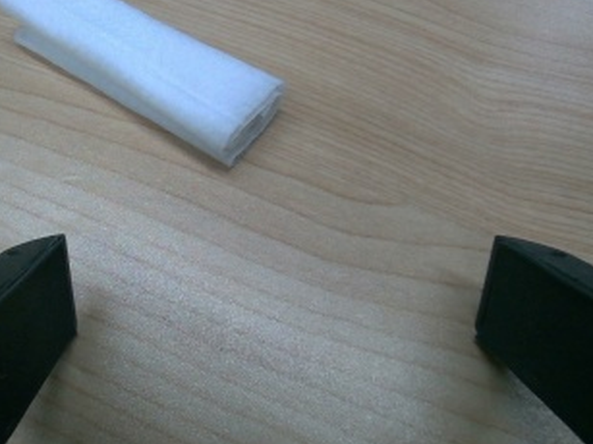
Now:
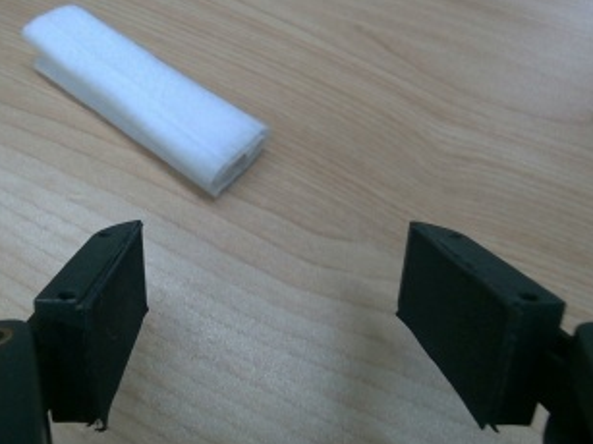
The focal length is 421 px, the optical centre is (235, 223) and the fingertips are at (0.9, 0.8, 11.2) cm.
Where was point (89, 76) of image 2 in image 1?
[75, 40]
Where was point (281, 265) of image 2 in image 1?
[312, 238]
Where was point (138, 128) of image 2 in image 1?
[134, 94]
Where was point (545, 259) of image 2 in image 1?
out of view
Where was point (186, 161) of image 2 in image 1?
[193, 127]
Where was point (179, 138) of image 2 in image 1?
[183, 101]
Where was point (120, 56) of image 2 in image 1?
[109, 16]
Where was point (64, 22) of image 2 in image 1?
out of view
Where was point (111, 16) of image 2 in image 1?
out of view
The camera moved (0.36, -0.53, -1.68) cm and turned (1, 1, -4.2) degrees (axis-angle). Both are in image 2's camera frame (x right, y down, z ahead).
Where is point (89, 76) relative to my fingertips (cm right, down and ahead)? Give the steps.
Match in image 1: (75, 40)
Lens distortion: small
With the camera's turn undone = (75, 40) rotated by (-1, -1, 4.2) degrees = (81, 36)
Shift in y = 36 - 76 = -40 px
Pixels from centre = 36 - 223 = -187 px
Depth = (focal length · move down - pixels from centre · move ahead) / shift = (421 · (-0.53) - (-187) · (-1.68)) / (-40) = (-223.13 - 314.16) / (-40) = -537.29 / (-40) = 13.4 cm
Right of the camera = (x - centre x) · depth / focal length = (89 - 235) · 13.4 / 421 = -4.6 cm
Down from the camera = (y - centre y) · depth / focal length = (76 - 223) · 13.4 / 421 = -4.7 cm
Offset = (right, down, depth) - fingertips = (-4.6, -4.7, 13.4) - (0.9, 0.8, 11.2) = (-5.5, -5.5, 2.2) cm
If I closed now, would that point be between the fingertips? no
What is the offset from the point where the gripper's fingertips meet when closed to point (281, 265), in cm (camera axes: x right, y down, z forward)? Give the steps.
Match in image 1: (312, 238)
Lens distortion: small
With the camera's turn undone = (312, 238) rotated by (-1, -1, 4.2) degrees = (303, 251)
Shift in x = 303 - 281 = 22 px
Pixels from centre = 303 - 235 = 68 px
Depth = (focal length · move right - pixels from centre · move ahead) / shift = (421 · 0.36 - 68 · (-1.68)) / 22 = (151.56 - (-114.24)) / 22 = 265.8 / 22 = 12.1 cm
Right of the camera = (x - centre x) · depth / focal length = (281 - 235) · 12.1 / 421 = 1.3 cm
Down from the camera = (y - centre y) · depth / focal length = (265 - 223) · 12.1 / 421 = 1.2 cm
Offset = (right, down, depth) - fingertips = (1.3, 1.2, 12.1) - (0.9, 0.8, 11.2) = (0.4, 0.4, 0.9) cm
If I closed now, would that point be between the fingertips? maybe
